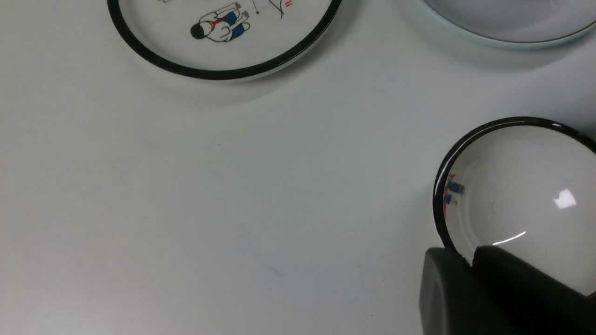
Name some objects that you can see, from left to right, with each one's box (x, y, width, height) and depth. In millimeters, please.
1. white plate: [108, 0, 234, 80]; 335 mm
2. white plate: [424, 0, 172, 47]; 329 mm
3. white bowl: [433, 117, 163, 178]; 286 mm

